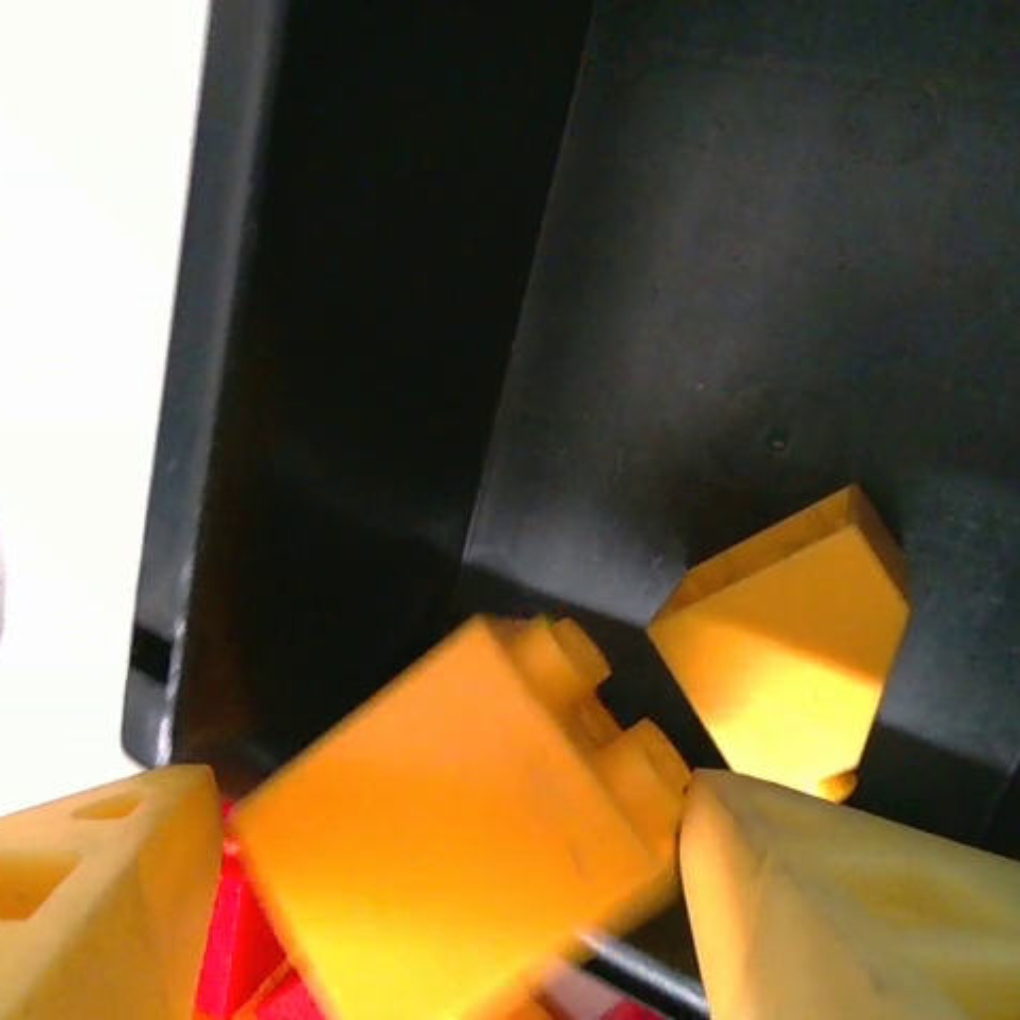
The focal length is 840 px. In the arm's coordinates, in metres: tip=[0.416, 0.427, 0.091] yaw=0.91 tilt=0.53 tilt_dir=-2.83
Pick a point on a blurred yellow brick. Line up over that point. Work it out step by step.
Blurred yellow brick: pixel (445, 851)
Spot straight below the gripper: (452, 808)
Offset right in the image ≈ 0.002 m
Offset up in the image ≈ -0.001 m
Image right, in the arm's axes = (cos(yaw), sin(yaw)) = (cos(0.91), sin(0.91)) = (0.614, 0.790)
Image up, in the arm's axes = (-sin(yaw), cos(yaw)) = (-0.790, 0.614)
Move = offset right · image right + offset up · image up = 0.002 · (0.614, 0.790) + (-0.001) · (-0.790, 0.614) = (0.002, 0.001) m
Target = tip + move = (0.416, 0.427) + (0.002, 0.001) = (0.418, 0.428) m
Distance to move = √(0.002² + 0.001²) = 0.002 m
Lined up before the move (within 0.02 m)? 0.002 < 0.02, so yes
